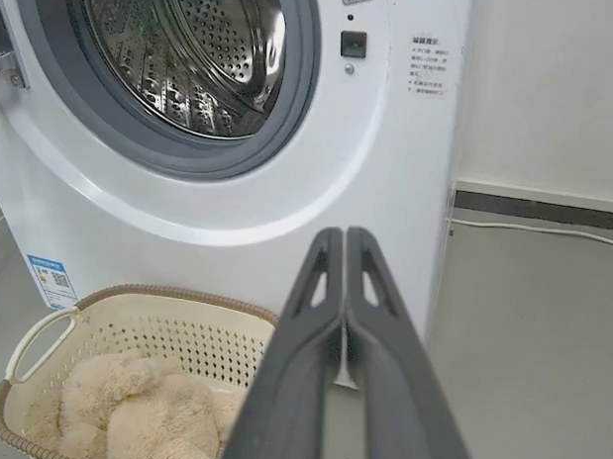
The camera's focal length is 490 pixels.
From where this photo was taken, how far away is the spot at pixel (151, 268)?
666 millimetres
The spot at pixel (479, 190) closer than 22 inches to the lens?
no
